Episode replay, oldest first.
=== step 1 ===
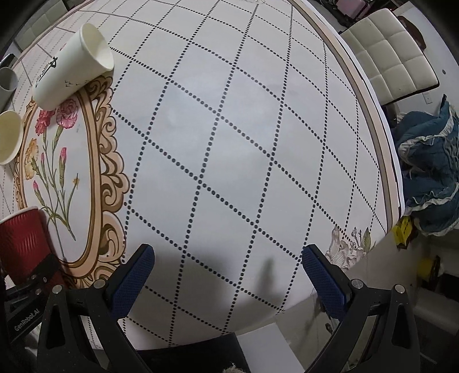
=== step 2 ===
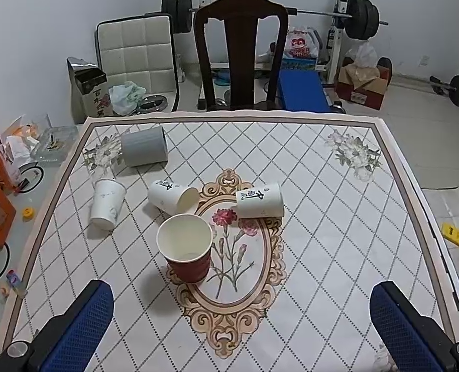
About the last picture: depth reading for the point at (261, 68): 2.239 meters
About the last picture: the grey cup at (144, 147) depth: 0.681 meters
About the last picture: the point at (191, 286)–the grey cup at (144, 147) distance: 0.333 meters
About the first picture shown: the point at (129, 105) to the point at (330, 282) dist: 0.204 meters
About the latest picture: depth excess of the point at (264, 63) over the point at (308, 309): 1.736 meters
